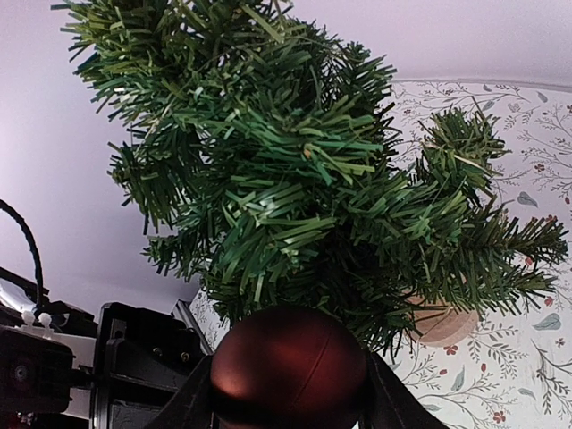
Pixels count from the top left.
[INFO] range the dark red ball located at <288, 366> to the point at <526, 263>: 35.5 cm.
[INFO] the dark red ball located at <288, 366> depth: 6.8 cm.
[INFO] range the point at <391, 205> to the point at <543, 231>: 13.8 cm.
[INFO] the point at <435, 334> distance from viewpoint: 28.3 cm.
